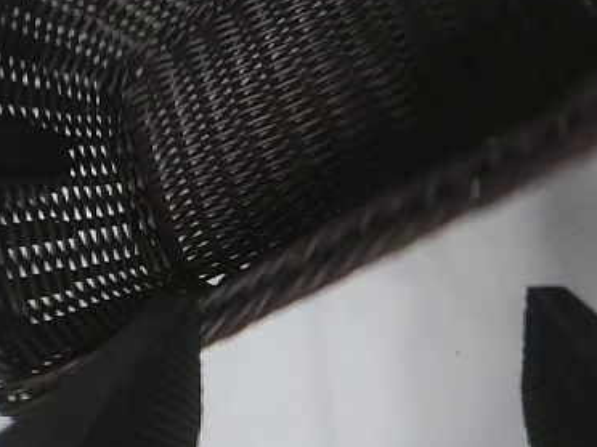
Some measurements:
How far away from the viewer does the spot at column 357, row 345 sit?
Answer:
Estimated at 37.1 centimeters.
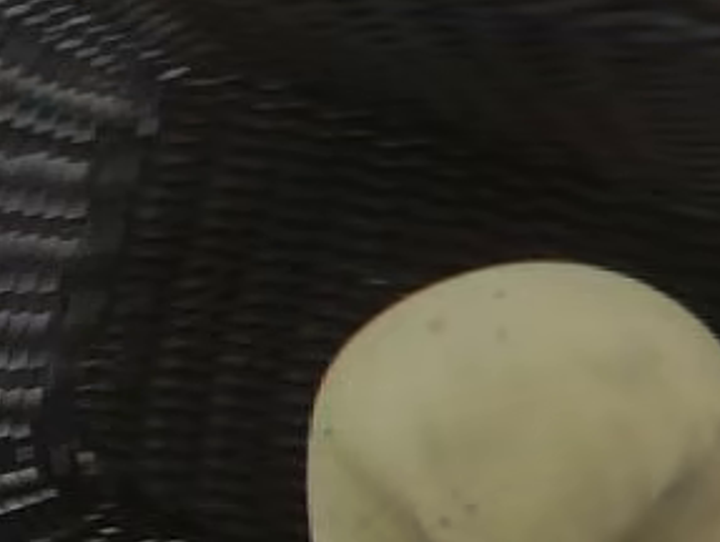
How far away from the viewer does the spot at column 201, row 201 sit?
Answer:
Estimated at 36.8 centimeters.
